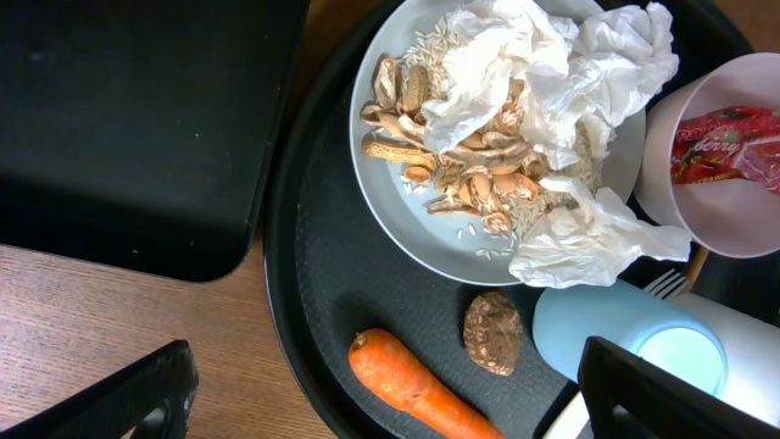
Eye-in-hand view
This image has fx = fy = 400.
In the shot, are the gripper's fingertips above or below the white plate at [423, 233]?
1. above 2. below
2.
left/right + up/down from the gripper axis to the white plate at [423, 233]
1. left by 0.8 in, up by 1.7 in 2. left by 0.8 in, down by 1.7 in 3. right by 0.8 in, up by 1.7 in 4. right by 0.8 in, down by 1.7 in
4.
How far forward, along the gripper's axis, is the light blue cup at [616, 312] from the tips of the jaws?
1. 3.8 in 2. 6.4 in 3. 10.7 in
1.
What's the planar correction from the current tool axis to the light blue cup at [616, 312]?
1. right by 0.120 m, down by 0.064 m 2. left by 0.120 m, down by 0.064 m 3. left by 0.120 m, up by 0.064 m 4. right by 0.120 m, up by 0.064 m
1.
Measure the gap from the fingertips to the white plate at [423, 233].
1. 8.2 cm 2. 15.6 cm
2.
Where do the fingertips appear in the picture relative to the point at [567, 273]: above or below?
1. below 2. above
1.
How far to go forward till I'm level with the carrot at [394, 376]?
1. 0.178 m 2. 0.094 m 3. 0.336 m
2.
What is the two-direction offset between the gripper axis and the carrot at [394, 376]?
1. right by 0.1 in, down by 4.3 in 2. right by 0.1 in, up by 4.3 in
1.
